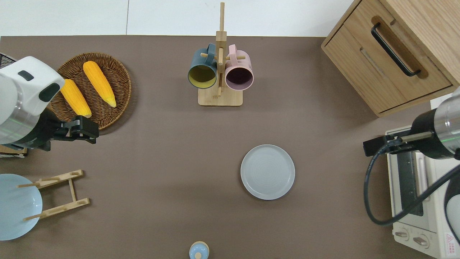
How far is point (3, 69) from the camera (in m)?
0.35
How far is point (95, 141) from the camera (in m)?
0.52
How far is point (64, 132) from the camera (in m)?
0.43
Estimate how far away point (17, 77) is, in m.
0.34
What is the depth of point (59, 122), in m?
0.42
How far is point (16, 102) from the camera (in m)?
0.32
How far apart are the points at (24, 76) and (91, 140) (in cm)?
18.8
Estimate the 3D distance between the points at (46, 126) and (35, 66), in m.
0.09
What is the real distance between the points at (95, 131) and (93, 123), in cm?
1.6
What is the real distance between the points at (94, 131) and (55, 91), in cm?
12.6
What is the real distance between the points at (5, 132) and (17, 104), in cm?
4.1
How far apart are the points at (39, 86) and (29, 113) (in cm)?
3.8
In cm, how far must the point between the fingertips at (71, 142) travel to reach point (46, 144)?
4.3
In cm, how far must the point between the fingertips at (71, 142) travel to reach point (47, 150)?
4.5
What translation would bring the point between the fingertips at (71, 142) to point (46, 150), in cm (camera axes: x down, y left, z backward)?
1.5, 3.9, 1.7
